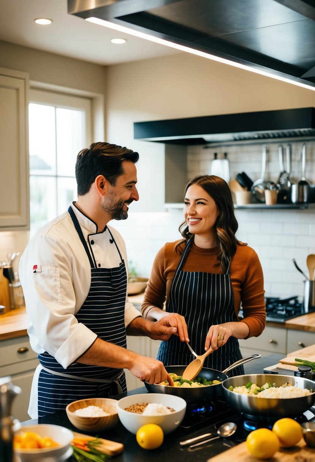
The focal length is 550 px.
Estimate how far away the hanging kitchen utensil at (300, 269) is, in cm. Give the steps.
Edge pixels: (292, 259), (306, 279)
Actual size ~ 18.2 cm
Size in the image = sqrt((306 - 292)**2 + (279 - 259)**2) = 24 px
Depth = focal length * actual size / size in the image = 550 * 18.2 / 24 = 417.1 cm
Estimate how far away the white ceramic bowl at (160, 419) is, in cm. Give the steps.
Edge pixels: (117, 412), (185, 412)
Actual size ~ 19.9 cm
Size in the image = 185 - 117 = 68 px
Depth = focal length * actual size / size in the image = 550 * 19.9 / 68 = 161.0 cm
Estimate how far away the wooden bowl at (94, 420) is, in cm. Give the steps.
Edge pixels: (66, 415), (117, 412)
Actual size ~ 15.3 cm
Size in the image = sqrt((117 - 66)**2 + (415 - 412)**2) = 51 px
Depth = focal length * actual size / size in the image = 550 * 15.3 / 51 = 165.0 cm
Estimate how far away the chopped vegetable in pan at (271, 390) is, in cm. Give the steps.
Edge pixels: (229, 390), (312, 390)
Actual size ~ 26.2 cm
Size in the image = 312 - 229 = 83 px
Depth = focal length * actual size / size in the image = 550 * 26.2 / 83 = 173.6 cm
